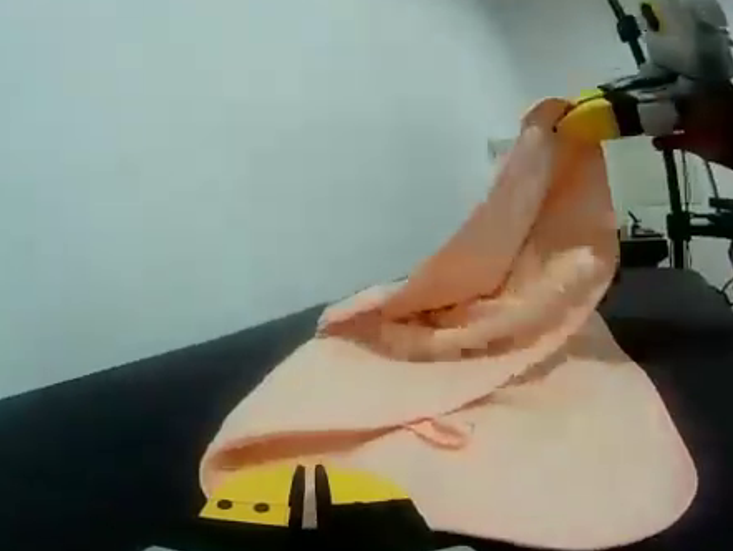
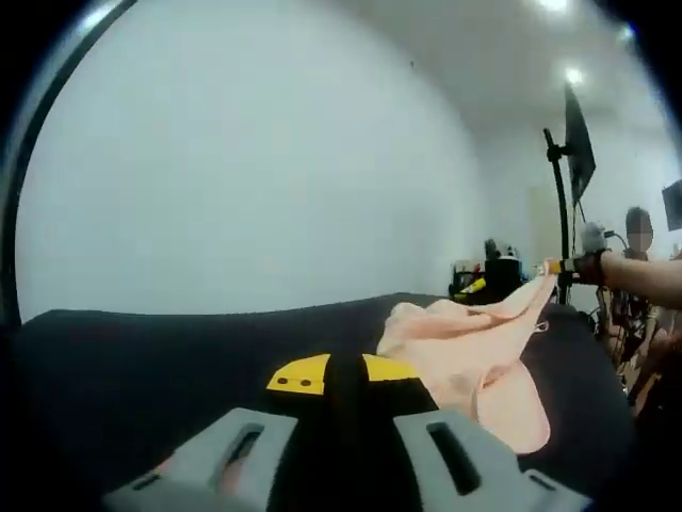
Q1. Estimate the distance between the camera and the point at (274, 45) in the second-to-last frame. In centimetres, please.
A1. Close to 60.9 centimetres.

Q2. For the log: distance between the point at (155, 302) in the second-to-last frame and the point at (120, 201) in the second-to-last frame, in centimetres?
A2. Best guess: 16.0 centimetres.

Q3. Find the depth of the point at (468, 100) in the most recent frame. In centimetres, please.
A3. Around 160.1 centimetres.

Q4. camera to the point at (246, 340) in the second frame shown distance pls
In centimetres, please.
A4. Roughly 30.7 centimetres.

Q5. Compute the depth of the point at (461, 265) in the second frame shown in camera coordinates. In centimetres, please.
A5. The depth is 130.0 centimetres.

